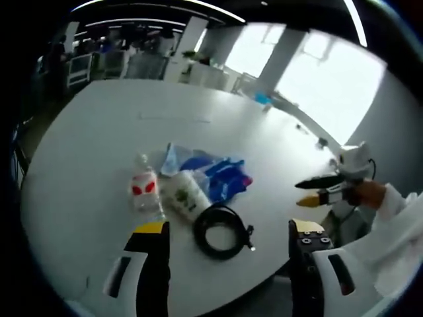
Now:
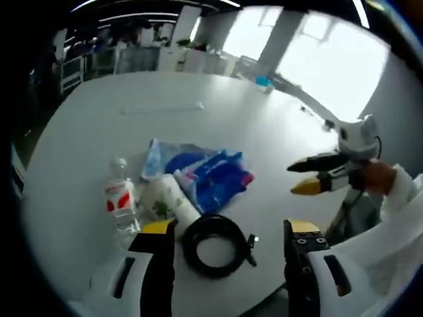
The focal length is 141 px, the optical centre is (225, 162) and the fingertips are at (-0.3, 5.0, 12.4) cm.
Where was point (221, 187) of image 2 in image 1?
[226, 186]
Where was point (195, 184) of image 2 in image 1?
[209, 180]
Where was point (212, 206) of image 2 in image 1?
[219, 199]
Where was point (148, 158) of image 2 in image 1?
[167, 158]
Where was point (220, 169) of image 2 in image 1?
[226, 172]
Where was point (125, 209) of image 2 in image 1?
[152, 193]
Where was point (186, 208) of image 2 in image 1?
[202, 197]
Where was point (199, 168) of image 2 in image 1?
[209, 169]
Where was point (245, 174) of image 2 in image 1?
[246, 178]
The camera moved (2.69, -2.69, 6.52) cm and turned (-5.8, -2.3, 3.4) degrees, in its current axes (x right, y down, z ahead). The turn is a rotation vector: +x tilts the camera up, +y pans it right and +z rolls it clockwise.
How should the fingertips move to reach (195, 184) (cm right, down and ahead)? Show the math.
Match in image 1: (209, 180)
Lens distortion: small
Corrected for the turn = (209, 180) rotated by (5.8, 2.3, -3.4) degrees = (215, 166)
Shift in x = 215 − 195 = 20 px
Pixels from centre = 215 − 225 = -10 px
Depth = (focal length × move right − pixels from centre × move ahead) ÷ shift = (141 × 2.69 − (-10) × 6.52) ÷ 20 = (379.29 − (-65.2)) ÷ 20 = 444.49 ÷ 20 = 22.2 cm
Right of the camera = (x − centre x) × depth ÷ focal length = (195 − 225) × 22.2 ÷ 141 = -4.7 cm
Down from the camera = (y − centre y) × depth ÷ focal length = (184 − 162) × 22.2 ÷ 141 = 3.5 cm
From the fingertips = (right, down, depth) − fingertips = (-4.7, 3.5, 22.2) − (-0.3, 5.0, 12.4) = (-4.4, -1.5, 9.8) cm
Between the fingers? no
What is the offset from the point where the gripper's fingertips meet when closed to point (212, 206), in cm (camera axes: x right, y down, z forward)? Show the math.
Match in image 1: (219, 199)
Lens distortion: small
Corrected for the turn = (219, 199) rotated by (5.8, 2.3, -3.4) degrees = (226, 184)
Shift in y = 184 − 206 = -22 px
Pixels from centre = 184 − 162 = 22 px
Depth = (focal length × move down − pixels from centre × move ahead) ÷ shift = (141 × (-2.69) − 22 × 6.52) ÷ (-22) = (-379.29 − 143.44) ÷ (-22) = -522.73 ÷ (-22) = 23.8 cm
Right of the camera ≈ -2.2 cm
Down from the camera ≈ 7.6 cm
From the fingertips = (right, down, depth) − fingertips = (-2.2, 7.6, 23.8) − (-0.3, 5.0, 12.4) = (-1.9, 2.6, 11.4) cm
Between the fingers? no
